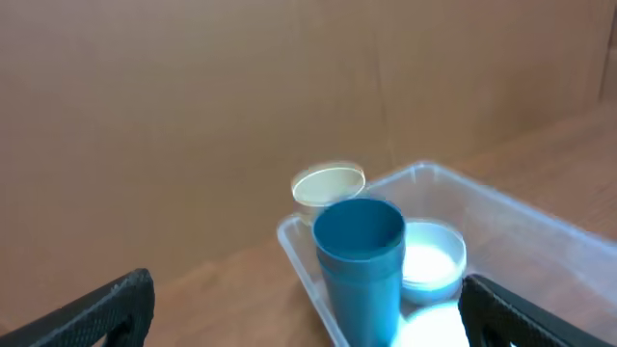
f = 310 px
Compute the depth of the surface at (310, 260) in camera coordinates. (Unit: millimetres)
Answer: approximately 438 millimetres
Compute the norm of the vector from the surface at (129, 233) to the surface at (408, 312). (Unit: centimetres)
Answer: approximately 50 centimetres
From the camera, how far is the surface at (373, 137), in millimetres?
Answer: approximately 672 millimetres
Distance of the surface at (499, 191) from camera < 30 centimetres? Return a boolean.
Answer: false
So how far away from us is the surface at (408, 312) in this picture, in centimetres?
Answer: approximately 43 centimetres
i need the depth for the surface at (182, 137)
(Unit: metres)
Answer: approximately 0.54 metres
